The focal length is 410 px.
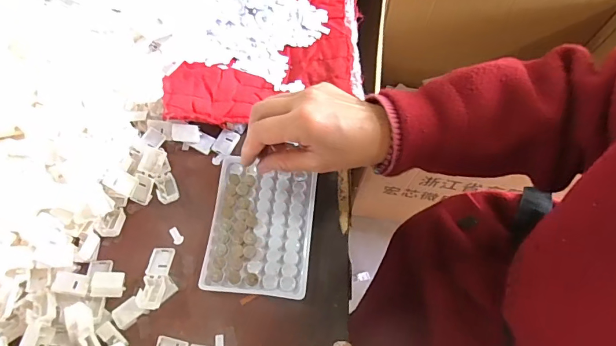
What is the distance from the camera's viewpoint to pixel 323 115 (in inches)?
12.38

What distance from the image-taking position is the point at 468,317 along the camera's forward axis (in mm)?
404

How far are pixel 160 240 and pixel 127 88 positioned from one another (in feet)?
0.498

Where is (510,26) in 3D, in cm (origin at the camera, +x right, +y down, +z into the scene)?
(44.7, -32.3, 89.6)

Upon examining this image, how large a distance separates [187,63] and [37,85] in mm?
142

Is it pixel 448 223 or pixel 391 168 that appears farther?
pixel 448 223

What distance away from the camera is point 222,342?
13.64 inches

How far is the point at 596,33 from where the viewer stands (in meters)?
0.856

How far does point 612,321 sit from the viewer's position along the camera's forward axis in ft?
0.736

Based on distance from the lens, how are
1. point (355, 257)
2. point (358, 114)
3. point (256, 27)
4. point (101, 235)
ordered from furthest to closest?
point (355, 257) → point (256, 27) → point (101, 235) → point (358, 114)

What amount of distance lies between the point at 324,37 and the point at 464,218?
0.261 m

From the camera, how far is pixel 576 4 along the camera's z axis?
2.654 ft

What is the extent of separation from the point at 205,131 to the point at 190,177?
0.051m

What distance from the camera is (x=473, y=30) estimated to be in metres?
0.924

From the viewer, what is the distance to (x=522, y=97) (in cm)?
32.5

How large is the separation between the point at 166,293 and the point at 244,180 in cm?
12.4

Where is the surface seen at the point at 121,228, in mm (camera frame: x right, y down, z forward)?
(-176, 52, 384)

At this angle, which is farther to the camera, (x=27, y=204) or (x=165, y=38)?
(x=165, y=38)

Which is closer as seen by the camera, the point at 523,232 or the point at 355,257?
the point at 523,232

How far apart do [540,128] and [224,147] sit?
0.936 ft

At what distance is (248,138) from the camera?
0.335 metres

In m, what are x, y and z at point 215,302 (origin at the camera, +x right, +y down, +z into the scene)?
(-0.082, 0.114, 0.357)

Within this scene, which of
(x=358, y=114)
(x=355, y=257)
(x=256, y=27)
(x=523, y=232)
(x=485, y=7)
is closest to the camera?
(x=358, y=114)
